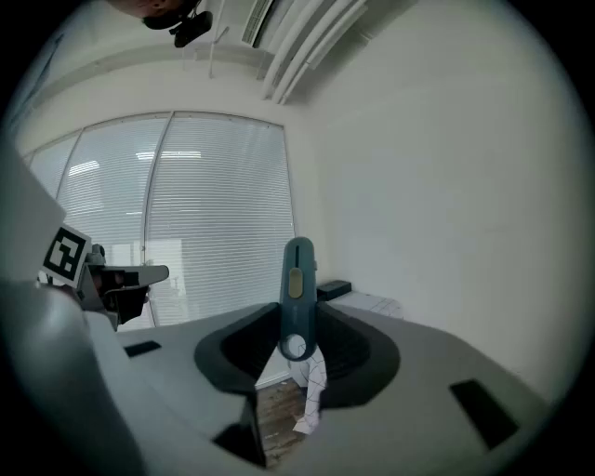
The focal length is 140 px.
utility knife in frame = Yes
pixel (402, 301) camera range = 0.642 meters
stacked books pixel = Not in the image
